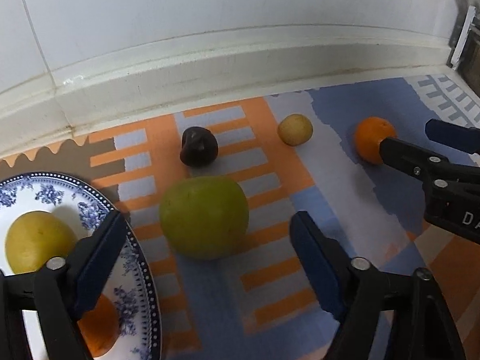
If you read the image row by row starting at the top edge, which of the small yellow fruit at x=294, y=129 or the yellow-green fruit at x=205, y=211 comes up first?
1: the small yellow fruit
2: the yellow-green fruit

1: the small yellow fruit

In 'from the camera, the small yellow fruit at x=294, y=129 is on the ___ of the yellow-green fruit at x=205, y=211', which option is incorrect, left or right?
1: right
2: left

2: left

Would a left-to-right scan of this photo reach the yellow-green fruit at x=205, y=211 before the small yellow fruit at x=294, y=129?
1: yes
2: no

1: yes

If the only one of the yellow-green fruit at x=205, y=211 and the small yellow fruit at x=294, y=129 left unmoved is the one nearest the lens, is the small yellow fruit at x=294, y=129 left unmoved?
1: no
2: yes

1: no

